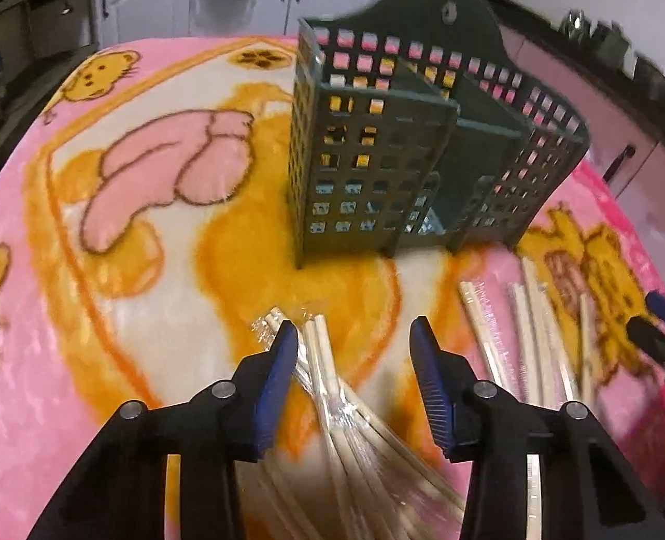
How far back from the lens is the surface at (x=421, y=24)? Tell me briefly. From where the picture was taken, the surface at (x=421, y=24) is about 141 millimeters away.
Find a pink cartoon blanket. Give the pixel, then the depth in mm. (x=142, y=215), 188 millimeters
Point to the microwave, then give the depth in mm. I can't find the microwave in this picture.
